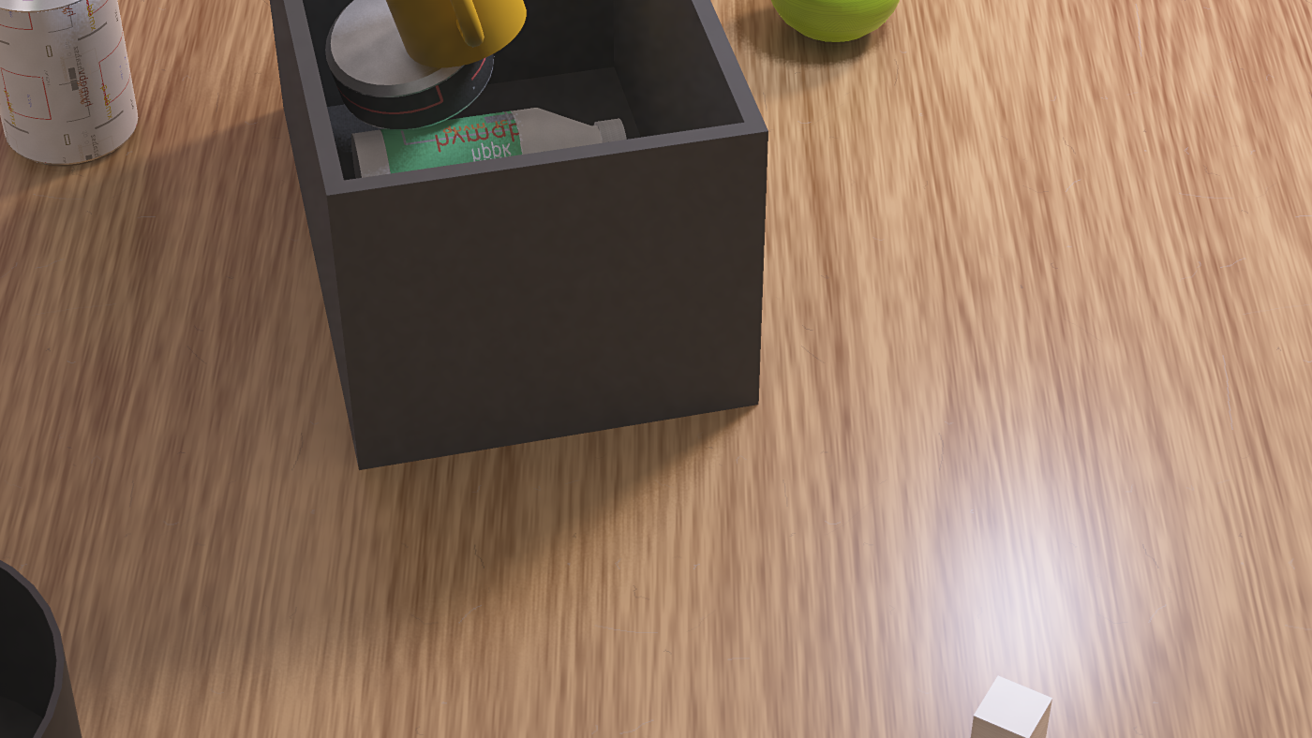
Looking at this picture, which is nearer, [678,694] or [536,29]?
[678,694]

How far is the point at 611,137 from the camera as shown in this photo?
132.3 cm

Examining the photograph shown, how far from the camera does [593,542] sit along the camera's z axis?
1164mm

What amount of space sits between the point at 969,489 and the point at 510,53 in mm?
402

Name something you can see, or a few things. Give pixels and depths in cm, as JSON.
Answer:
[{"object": "can", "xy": [393, 74], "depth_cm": 128.3}]

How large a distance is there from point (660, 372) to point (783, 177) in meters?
0.208

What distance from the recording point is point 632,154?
43.65 inches

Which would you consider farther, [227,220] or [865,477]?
[227,220]

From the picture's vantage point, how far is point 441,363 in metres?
1.166

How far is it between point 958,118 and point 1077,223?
0.109 m

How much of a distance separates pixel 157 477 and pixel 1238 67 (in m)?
0.668

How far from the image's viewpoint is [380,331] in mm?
1144

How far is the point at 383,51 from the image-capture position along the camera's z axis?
1.294m

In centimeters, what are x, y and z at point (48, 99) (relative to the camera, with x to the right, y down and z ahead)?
(-32.8, -14.5, 133.9)

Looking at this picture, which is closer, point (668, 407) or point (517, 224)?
point (517, 224)

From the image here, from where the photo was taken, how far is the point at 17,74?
1.331 meters

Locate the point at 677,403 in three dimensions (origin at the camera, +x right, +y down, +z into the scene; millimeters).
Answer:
(10, 17, 1219)

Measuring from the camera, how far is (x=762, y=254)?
116.7 cm
